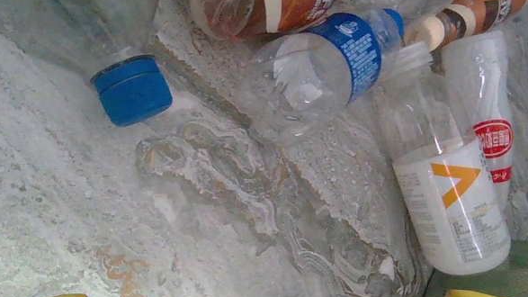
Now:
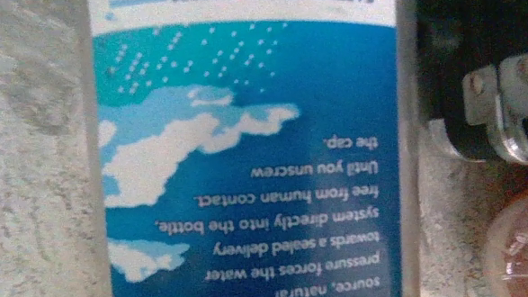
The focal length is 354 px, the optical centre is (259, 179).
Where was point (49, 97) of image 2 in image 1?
out of view
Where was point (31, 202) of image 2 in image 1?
out of view
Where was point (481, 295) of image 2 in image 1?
[203, 44]
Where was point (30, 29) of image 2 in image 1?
out of view
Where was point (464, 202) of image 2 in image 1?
out of view
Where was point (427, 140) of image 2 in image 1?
out of view
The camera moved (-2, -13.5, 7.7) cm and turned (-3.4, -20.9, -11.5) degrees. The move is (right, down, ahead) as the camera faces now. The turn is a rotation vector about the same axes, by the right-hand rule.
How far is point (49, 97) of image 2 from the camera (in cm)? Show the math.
In image 1: out of view, so can't triangulate
Depth by eye ≈ 9.2 cm
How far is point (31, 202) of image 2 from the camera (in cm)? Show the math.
In image 1: out of view, so can't triangulate
Depth by eye ≈ 9.3 cm
